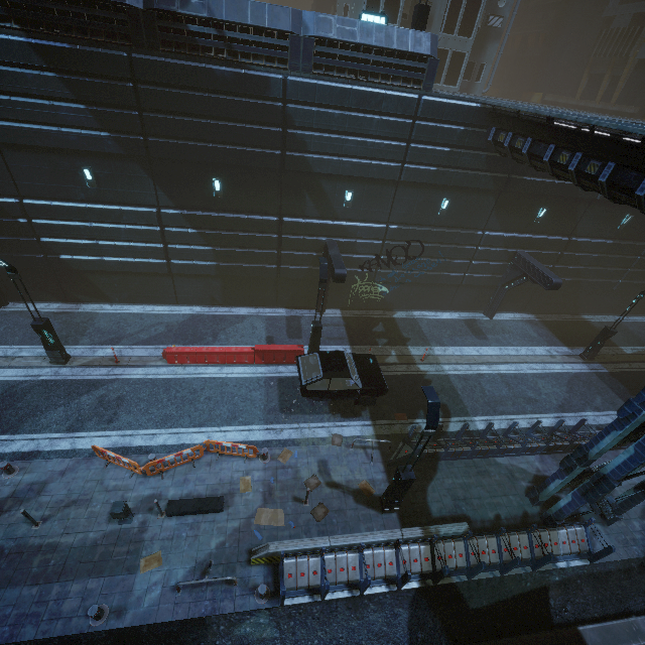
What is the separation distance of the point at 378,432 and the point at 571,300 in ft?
64.3

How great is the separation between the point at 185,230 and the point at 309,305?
847 centimetres

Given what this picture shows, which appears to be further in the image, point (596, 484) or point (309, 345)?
point (309, 345)

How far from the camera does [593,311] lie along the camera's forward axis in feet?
81.5

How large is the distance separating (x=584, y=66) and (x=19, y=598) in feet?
189

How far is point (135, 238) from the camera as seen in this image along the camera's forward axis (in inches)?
658

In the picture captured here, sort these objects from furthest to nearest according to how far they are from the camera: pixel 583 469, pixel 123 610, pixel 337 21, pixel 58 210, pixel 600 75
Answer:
1. pixel 600 75
2. pixel 58 210
3. pixel 337 21
4. pixel 583 469
5. pixel 123 610

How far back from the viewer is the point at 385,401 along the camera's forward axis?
15805mm

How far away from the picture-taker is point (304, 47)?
518 inches

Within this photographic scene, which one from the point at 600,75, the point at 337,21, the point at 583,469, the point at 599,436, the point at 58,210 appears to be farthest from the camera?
the point at 600,75

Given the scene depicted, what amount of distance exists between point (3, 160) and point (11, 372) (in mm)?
9336

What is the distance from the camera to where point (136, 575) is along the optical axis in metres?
9.55

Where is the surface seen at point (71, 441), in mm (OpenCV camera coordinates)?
(-9685, 4600, 12422)

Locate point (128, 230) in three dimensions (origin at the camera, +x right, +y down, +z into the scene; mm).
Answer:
(-9869, -4691, 16406)

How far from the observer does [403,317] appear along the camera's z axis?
2155cm

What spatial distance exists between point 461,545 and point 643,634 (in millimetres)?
6139

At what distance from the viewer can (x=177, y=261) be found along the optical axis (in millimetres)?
17844

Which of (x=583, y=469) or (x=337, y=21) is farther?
(x=337, y=21)

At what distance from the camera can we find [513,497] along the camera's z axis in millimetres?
12797

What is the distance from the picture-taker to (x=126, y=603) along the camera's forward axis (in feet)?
29.7

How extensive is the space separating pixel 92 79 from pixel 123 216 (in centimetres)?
547

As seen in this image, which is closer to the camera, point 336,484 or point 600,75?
point 336,484

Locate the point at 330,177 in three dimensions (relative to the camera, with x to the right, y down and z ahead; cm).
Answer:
(38, -729, 1625)
